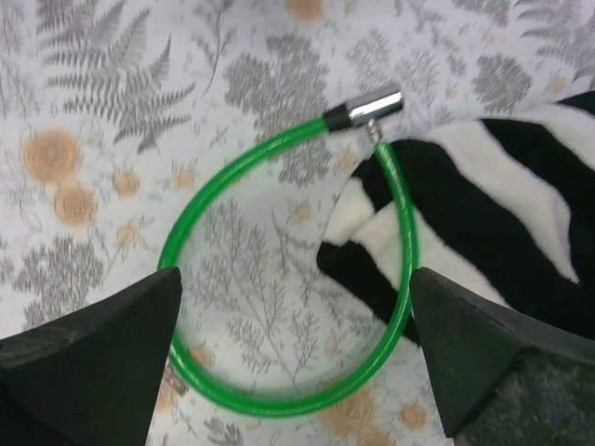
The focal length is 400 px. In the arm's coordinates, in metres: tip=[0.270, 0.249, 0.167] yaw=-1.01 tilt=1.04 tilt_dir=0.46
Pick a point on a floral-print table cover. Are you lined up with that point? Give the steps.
Floral-print table cover: at (84, 102)
Going straight down, the gripper lands at: (263, 284)
Offset right in the image ≈ -0.138 m
Offset up in the image ≈ 0.137 m
Image right, in the arm's axes = (cos(yaw), sin(yaw)) = (cos(-1.01), sin(-1.01)) = (0.532, -0.847)
Image up, in the arm's axes = (-sin(yaw), cos(yaw)) = (0.847, 0.532)
Move = offset right × image right + offset up × image up = -0.138 × (0.532, -0.847) + 0.137 × (0.847, 0.532) = (0.043, 0.190) m
Target = tip + move = (0.270, 0.249) + (0.043, 0.190) = (0.313, 0.439) m
Distance to move = √(0.043² + 0.190²) = 0.195 m
Lined up (within 0.02 m)? 0.195 ≥ 0.02, so no
